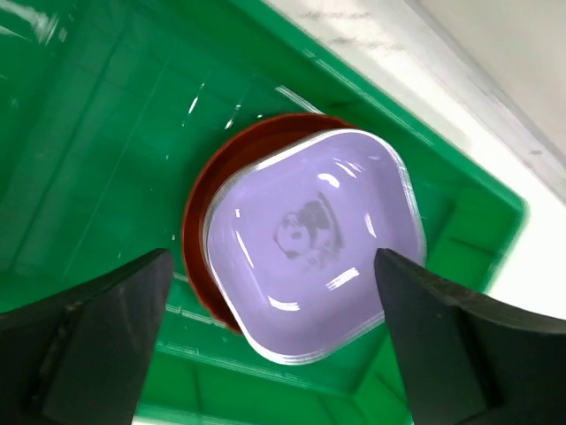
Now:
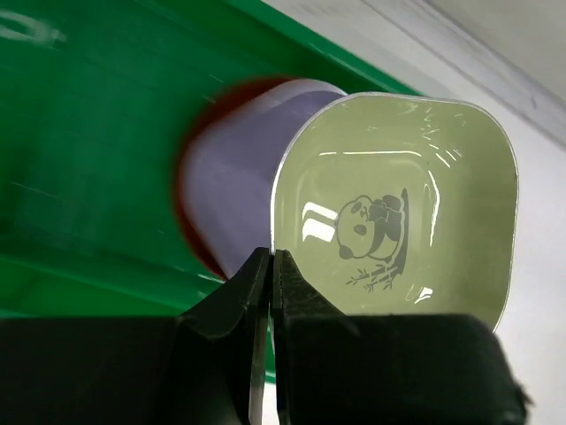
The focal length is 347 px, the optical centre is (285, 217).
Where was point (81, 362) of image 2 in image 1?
on the gripper
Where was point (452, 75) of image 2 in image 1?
[467, 120]
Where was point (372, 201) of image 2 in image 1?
moved
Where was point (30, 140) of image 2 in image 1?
[9, 153]
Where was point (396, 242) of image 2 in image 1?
moved
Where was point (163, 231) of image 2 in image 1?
hidden
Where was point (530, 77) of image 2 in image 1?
[538, 129]
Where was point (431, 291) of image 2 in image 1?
hidden
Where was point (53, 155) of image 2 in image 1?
[36, 172]
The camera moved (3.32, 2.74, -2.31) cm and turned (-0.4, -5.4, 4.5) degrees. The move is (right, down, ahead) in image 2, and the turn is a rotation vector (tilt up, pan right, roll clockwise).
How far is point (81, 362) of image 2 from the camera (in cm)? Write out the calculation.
Match in image 1: it moves with the camera, so can't triangulate
Depth by eye ≈ 3.1 cm
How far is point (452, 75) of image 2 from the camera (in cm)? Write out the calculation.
Match in image 1: (467, 120)
Lens distortion: small
With the camera's turn undone = (467, 120) rotated by (0.4, 5.4, -4.5) degrees = (502, 96)
Disparity in x = 502 - 452 = 50 px
Pixels from centre = 502 - 285 = 217 px
Depth = (focal length * move right - pixels from centre * move ahead) / disparity = (347 * 3.32 - 217 * (-2.31)) / 50 = (1152.04 - (-501.27)) / 50 = 1653.31 / 50 = 33.1 cm
